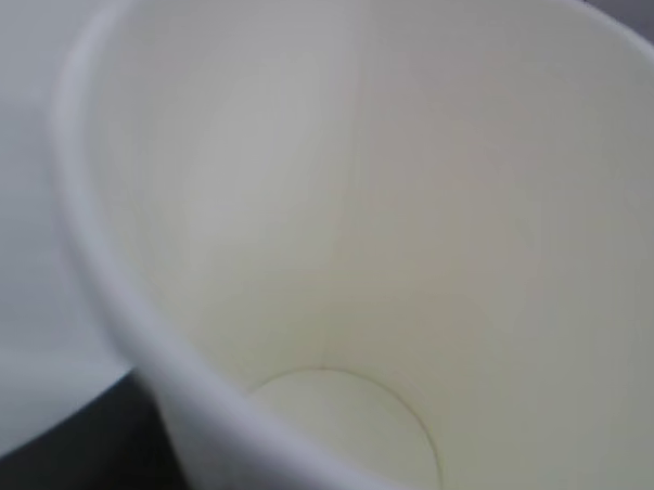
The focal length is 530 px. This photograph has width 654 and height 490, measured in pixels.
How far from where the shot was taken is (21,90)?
32.8 centimetres

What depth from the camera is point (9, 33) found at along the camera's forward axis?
1.221ft

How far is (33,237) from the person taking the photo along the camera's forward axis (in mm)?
249

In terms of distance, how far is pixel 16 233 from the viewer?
9.84 inches

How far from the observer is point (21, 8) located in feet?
1.310

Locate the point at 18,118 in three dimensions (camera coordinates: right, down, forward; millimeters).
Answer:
(-178, -73, 309)

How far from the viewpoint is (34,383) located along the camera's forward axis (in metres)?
0.202

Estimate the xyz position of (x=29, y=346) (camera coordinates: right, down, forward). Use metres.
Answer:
(-0.116, 0.039, 0.212)

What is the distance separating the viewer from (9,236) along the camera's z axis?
248 millimetres

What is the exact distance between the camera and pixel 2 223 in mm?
253

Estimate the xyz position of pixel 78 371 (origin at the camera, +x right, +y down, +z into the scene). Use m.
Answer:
(-0.094, 0.048, 0.207)

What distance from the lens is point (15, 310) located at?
0.222m
